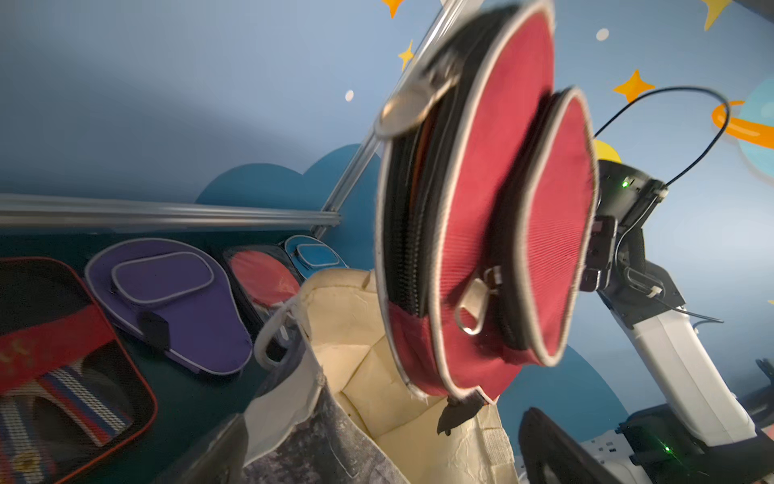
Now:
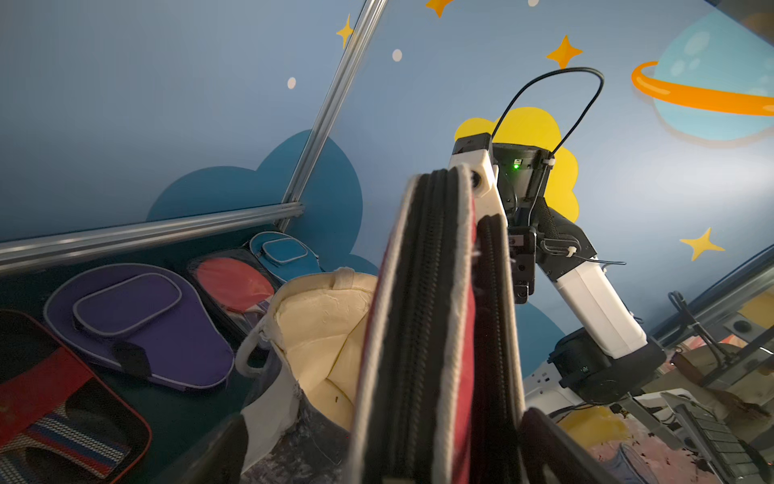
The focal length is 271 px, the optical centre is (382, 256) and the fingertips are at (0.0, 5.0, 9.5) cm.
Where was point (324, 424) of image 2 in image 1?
[344, 423]
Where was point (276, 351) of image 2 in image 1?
[302, 336]
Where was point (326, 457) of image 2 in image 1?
[341, 466]
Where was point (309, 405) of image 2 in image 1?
[330, 397]
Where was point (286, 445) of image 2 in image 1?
[294, 445]
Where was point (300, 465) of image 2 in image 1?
[307, 472]
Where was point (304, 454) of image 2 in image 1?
[314, 459]
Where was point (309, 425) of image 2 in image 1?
[326, 422]
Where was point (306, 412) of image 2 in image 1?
[325, 405]
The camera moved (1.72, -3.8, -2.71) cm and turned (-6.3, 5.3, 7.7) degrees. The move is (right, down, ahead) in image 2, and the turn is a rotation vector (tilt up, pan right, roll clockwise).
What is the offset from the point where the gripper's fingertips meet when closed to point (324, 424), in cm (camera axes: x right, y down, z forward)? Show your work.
Match in image 1: (344, 423)
Lens distortion: small, but non-square pixels can throw off triangulation
Depth ≈ 22.2 cm
Right of the camera ≈ -4.8 cm
Down from the camera ≈ 12.8 cm
From the fingertips = (right, down, depth) − fingertips = (-4.8, 12.8, 22.2) − (0.0, 5.0, 9.5) = (-4.8, 7.8, 12.7) cm
Would the fingertips close on that exact spot? no
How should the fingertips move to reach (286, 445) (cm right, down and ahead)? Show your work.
Match in image 1: (294, 445)
Lens distortion: small, but non-square pixels can throw off triangulation
Depth ≈ 25.0 cm
Right of the camera ≈ -8.9 cm
Down from the camera ≈ 16.3 cm
From the fingertips = (right, down, depth) − fingertips = (-8.9, 16.3, 25.0) − (0.0, 5.0, 9.5) = (-8.9, 11.3, 15.5) cm
Would the fingertips close on that exact spot? no
